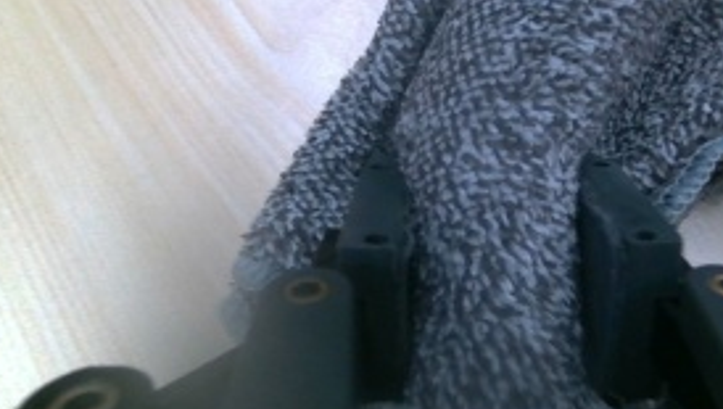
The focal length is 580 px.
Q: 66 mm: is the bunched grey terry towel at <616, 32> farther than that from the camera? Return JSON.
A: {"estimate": true}
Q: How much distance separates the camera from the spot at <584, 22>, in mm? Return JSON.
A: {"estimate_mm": 84}
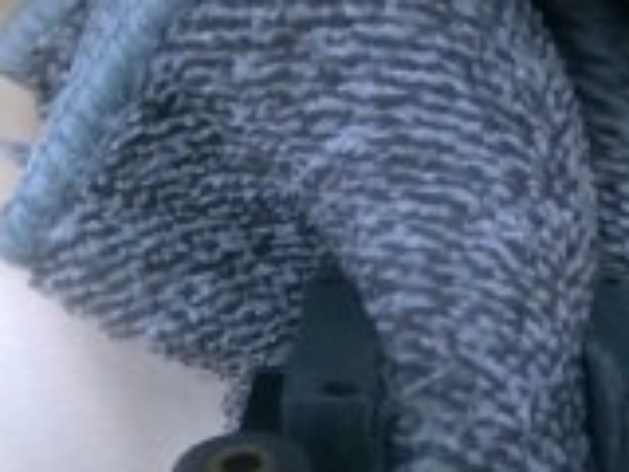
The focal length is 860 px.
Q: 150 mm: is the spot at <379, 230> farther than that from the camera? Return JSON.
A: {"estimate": false}
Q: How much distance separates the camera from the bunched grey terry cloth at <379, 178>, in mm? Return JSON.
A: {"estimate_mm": 80}
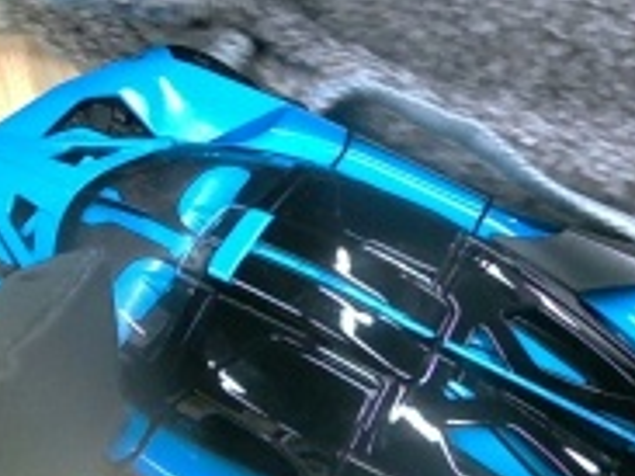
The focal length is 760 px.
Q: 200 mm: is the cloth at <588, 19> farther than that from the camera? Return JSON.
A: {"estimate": false}
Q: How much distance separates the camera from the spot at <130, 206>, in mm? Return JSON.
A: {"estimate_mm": 111}
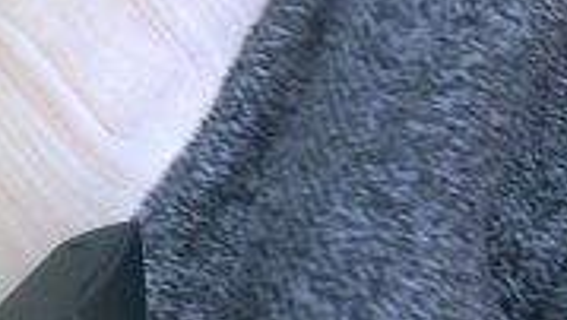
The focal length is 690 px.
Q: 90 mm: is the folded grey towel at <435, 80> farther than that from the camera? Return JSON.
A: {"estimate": true}
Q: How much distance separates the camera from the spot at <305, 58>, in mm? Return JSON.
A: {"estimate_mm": 135}
